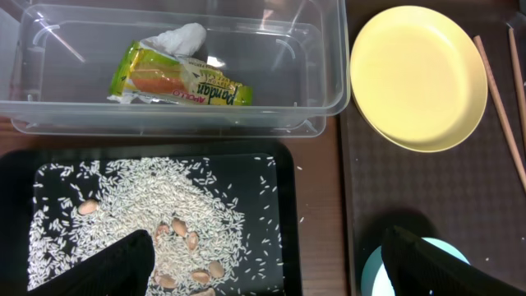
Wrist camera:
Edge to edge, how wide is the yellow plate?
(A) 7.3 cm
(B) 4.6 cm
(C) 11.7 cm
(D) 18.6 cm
(D)
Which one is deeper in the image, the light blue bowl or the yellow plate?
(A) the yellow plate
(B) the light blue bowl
(A)
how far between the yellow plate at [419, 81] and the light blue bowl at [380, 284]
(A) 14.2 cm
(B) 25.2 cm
(B)
